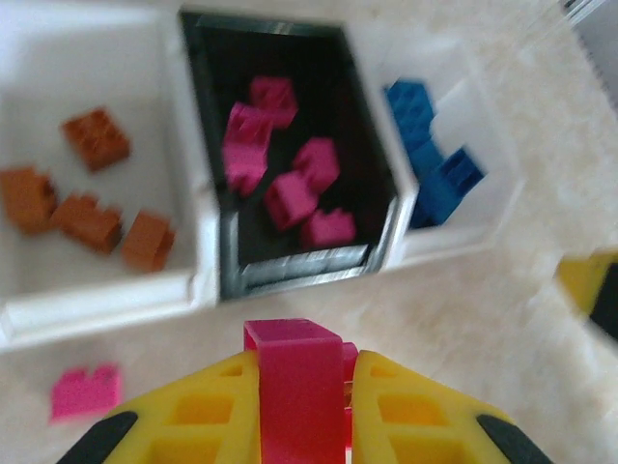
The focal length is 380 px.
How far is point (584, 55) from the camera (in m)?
0.557
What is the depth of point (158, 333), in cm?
24.5
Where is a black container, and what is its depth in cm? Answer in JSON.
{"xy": [224, 253], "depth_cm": 21.5}
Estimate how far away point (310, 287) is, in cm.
29.2
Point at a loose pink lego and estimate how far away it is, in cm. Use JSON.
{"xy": [85, 391], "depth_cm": 19.5}
